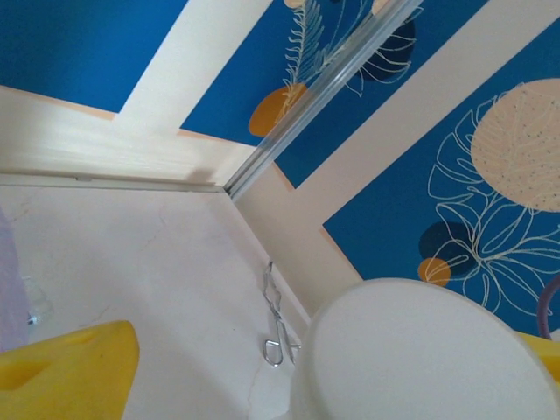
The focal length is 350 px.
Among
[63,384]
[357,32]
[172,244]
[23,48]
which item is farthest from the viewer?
[357,32]

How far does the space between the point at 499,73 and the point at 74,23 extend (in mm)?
684

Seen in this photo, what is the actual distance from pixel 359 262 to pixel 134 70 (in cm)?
57.4

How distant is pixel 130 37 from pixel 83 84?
9.3 centimetres

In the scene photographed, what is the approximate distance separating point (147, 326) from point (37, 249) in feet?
0.57

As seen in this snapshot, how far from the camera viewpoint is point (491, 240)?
63.9cm

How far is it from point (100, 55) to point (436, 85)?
59.9 centimetres

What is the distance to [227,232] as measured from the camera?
2.487ft

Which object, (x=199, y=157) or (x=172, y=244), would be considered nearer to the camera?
(x=172, y=244)

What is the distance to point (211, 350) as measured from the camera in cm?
52.1

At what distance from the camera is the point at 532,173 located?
60.4 cm

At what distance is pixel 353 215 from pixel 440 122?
0.856ft

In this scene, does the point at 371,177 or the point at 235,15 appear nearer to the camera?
the point at 235,15

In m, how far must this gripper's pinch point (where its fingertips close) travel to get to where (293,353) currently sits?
0.59

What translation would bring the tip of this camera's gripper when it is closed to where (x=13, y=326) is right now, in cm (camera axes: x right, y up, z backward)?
(-25.4, -7.6, -22.8)

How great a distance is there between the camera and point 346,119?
0.78m

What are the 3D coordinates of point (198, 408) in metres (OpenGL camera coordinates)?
(-0.108, -0.260, -0.446)

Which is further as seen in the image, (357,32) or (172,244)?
(357,32)

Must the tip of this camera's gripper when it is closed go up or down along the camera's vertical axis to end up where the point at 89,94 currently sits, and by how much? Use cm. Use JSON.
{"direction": "up", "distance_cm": 19.9}

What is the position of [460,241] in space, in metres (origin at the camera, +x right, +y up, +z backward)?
(0.351, -0.062, -0.666)

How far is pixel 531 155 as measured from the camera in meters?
0.60

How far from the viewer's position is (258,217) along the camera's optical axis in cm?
90.8

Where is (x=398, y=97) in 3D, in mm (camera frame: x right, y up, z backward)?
(249, 236, -723)

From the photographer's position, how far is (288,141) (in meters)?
0.85

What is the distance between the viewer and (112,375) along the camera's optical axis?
0.08 metres

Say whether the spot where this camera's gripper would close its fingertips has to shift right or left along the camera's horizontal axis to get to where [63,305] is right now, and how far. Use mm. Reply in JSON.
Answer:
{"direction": "left", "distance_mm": 268}

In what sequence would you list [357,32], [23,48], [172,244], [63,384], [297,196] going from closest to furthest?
[63,384] → [23,48] → [172,244] → [357,32] → [297,196]
